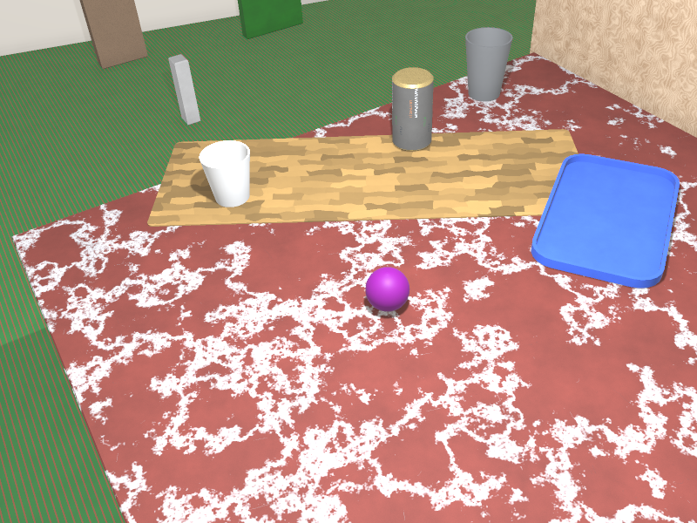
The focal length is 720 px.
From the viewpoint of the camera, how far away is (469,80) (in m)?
1.311

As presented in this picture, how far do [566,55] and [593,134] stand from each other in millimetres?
243

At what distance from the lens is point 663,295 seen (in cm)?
92.9

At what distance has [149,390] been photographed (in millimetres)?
852

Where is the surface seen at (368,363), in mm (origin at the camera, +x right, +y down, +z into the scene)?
(24, 122, 867)

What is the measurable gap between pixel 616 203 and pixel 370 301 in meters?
0.423

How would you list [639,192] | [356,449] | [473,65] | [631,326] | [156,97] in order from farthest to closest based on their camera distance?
[156,97] → [473,65] → [639,192] → [631,326] → [356,449]

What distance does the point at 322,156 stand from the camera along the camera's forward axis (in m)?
1.204

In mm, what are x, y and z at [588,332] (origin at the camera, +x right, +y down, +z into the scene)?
(295, 87, 887)

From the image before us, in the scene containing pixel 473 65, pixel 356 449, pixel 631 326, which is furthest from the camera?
pixel 473 65

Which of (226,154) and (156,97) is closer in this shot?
(226,154)

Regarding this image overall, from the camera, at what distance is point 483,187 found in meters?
1.117

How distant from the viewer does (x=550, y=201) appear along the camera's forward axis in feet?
3.477

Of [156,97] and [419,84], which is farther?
[156,97]

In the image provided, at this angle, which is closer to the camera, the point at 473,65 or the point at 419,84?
the point at 419,84

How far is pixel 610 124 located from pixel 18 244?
97.7 centimetres

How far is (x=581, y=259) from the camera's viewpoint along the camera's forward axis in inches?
38.58

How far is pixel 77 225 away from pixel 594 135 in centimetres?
85.0

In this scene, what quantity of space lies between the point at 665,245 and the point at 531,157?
27.9 cm

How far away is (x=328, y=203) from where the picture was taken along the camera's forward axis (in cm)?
110.6

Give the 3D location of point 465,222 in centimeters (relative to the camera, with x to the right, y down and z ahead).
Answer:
(17.2, -5.7, 105.8)

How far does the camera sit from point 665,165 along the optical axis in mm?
1143

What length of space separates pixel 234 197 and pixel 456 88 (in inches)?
20.17
